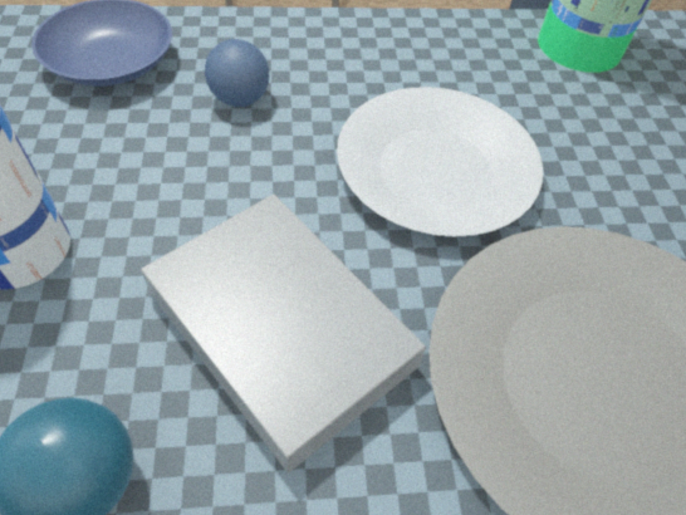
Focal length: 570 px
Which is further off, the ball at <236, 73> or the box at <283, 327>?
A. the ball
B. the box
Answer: A. the ball
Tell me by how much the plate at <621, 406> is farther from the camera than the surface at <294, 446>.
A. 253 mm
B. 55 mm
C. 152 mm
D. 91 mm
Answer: B. 55 mm
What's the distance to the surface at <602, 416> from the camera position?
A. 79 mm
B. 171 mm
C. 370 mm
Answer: C. 370 mm
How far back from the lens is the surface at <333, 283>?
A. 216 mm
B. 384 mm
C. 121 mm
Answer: B. 384 mm
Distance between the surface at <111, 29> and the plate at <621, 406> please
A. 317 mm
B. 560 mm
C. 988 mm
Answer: B. 560 mm
